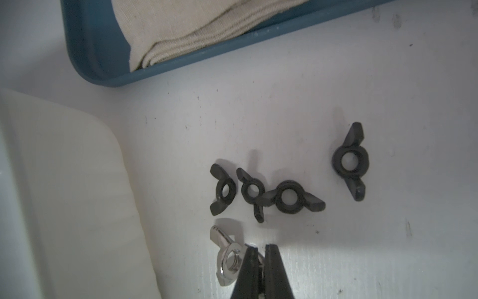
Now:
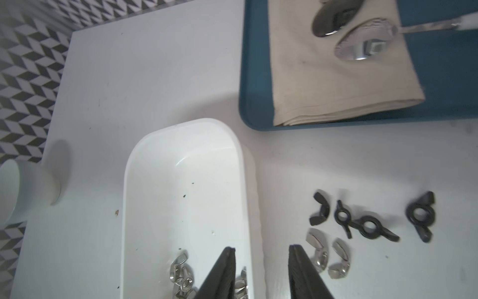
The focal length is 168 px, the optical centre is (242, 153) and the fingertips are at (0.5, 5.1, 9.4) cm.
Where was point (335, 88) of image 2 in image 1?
out of view
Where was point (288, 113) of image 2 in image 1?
[142, 43]
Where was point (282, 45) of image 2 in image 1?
out of view
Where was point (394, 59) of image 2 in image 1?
out of view
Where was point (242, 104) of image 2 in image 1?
[78, 49]
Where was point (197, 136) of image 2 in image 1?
out of view
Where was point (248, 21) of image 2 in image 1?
out of view
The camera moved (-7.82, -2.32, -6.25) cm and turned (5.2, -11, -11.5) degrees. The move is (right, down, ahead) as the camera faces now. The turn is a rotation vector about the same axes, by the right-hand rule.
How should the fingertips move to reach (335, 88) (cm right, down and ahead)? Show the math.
Same point in image 1: out of view, so can't triangulate
Depth ≈ 16.5 cm
Right of the camera ≈ 9.1 cm
Down from the camera ≈ -6.0 cm
Offset = (right, down, depth) - fingertips = (9.1, -6.0, 16.5) - (0.5, 5.1, 9.4) = (8.6, -11.1, 7.1) cm
Between the fingers? no
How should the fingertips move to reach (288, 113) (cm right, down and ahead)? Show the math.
Same point in image 1: (142, 43)
Lens distortion: small
With the camera's turn undone = (142, 43) rotated by (-5.2, 11, 11.5) degrees = (204, 58)
Parallax in x = 204 - 288 = -84 px
Pixels from centre = 204 - 242 = -38 px
Depth = (focal length × move right - pixels from centre × move ahead) / parallax = (168 × (-7.82) - (-38) × (-6.25)) / (-84) = (-1313.76 - 237.5) / (-84) = -1551.26 / (-84) = 18.5 cm
Right of the camera ≈ 5.0 cm
Down from the camera ≈ -4.1 cm
Offset = (right, down, depth) - fingertips = (5.0, -4.1, 18.5) - (0.5, 5.1, 9.4) = (4.5, -9.2, 9.1) cm
Between the fingers? no
